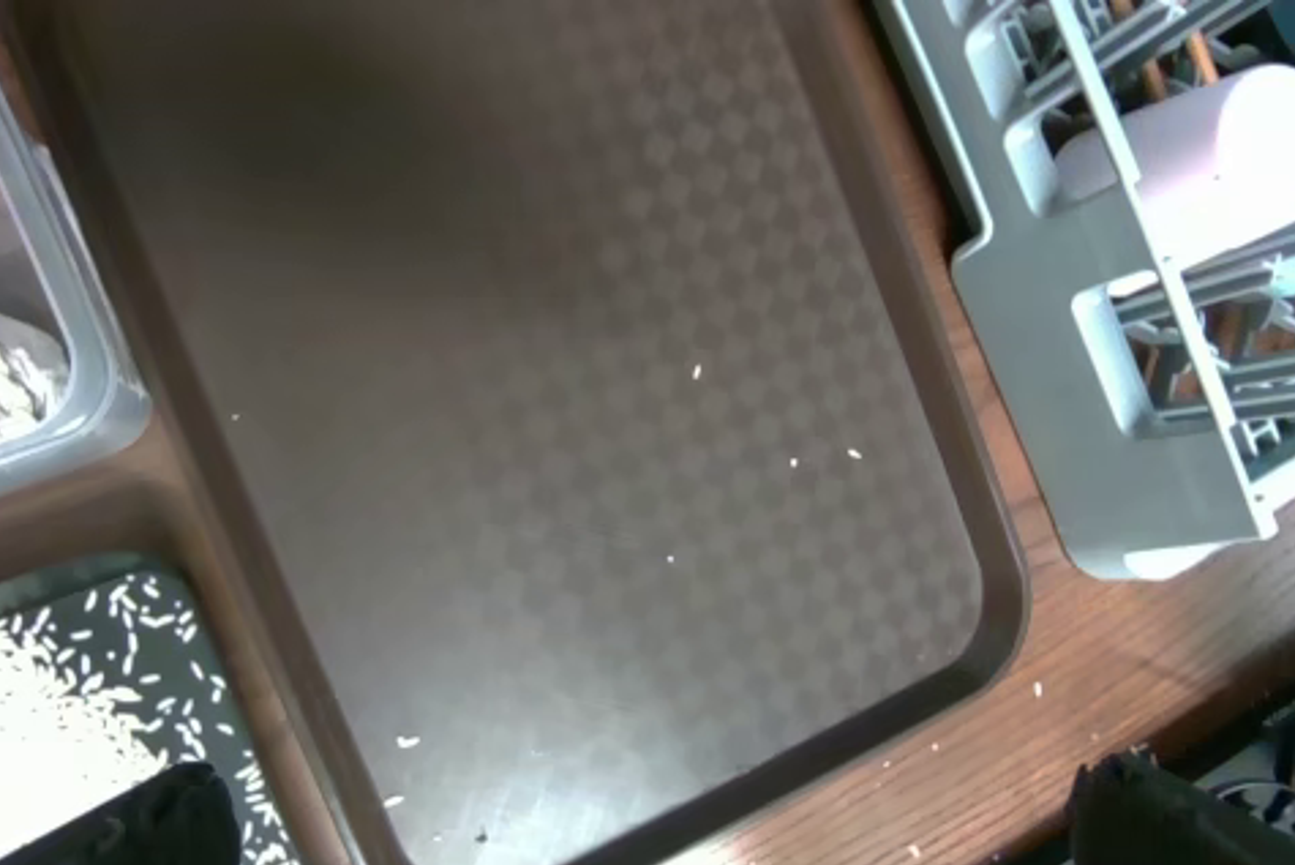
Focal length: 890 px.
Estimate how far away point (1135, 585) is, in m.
0.427
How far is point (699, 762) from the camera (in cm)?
36.2
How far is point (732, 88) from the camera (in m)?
0.376
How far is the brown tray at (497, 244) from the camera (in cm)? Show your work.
Real span ≈ 29.6 cm
Opposite edges: (210, 487), (890, 213)
Span in pixels = √((890 - 210)² + (487 - 213)²) = 733 px
Distance from the camera = focal length · real span / span in pixels = 890 · 29.6 / 733 = 35.9 cm
